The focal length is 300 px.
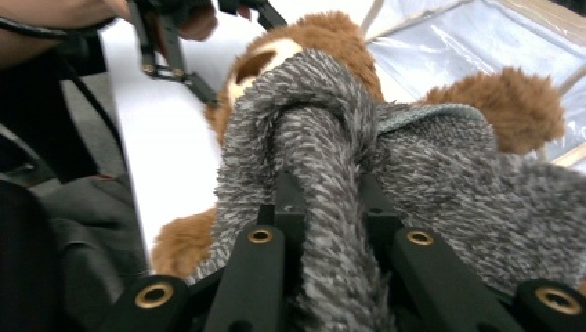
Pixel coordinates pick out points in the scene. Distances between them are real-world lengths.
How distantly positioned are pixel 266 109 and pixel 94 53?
0.455 meters

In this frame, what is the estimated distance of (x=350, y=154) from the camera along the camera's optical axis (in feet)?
0.313

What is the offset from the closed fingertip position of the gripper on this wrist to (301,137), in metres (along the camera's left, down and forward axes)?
(0.006, -0.015, -0.018)

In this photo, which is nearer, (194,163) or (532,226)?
(532,226)

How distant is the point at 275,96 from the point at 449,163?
67 millimetres

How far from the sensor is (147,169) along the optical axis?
0.296 meters

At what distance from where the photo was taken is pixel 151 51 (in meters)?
0.239

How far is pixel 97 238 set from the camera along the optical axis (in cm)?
33.9

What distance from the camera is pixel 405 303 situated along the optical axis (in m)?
0.064

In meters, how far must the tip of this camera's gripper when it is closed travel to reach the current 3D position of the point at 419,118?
0.049

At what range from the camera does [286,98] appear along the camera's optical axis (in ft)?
0.332

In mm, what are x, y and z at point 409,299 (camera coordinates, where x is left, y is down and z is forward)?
(-24, 28, 62)

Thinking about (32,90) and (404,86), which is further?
(32,90)

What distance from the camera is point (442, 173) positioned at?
108 mm

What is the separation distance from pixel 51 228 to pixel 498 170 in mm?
389

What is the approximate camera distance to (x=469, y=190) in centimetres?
10.3

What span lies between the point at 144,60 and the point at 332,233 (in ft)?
0.770

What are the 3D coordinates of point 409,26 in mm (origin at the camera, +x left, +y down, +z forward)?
(-152, -180, 388)

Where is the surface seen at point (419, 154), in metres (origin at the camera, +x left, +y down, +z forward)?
(-0.048, -0.004, 0.113)

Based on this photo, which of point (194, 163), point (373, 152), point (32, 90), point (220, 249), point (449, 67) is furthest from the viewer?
point (32, 90)

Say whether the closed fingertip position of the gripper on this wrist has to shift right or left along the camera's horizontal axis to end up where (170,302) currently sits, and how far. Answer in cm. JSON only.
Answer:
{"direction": "left", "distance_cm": 3.1}

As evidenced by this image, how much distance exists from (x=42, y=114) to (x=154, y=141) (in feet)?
0.833

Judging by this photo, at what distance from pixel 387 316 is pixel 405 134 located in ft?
0.249

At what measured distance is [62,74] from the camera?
0.402 m

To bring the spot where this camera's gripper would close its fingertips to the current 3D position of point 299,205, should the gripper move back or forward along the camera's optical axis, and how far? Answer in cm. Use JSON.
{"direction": "back", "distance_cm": 3.4}

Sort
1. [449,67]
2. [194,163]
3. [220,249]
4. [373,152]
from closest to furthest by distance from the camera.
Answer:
[220,249] → [373,152] → [194,163] → [449,67]

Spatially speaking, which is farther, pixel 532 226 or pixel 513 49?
pixel 513 49
